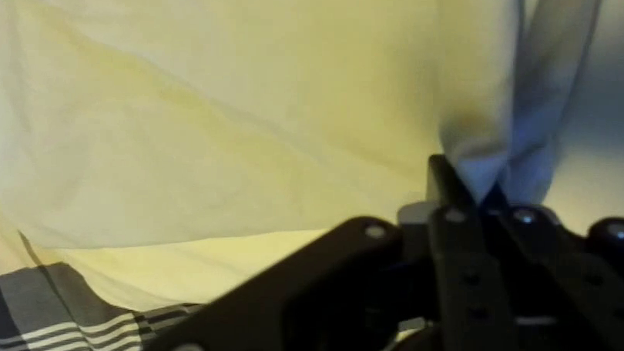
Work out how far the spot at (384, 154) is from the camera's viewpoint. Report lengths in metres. 0.207 metres.
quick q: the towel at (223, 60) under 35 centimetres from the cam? Yes
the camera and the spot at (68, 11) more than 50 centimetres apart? No
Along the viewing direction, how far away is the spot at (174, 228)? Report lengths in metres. It's roughly 0.297 metres from the lens.
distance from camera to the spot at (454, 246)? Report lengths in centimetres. Roughly 11.4 centimetres.
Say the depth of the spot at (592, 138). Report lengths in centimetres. Maybe 17.0 centimetres.
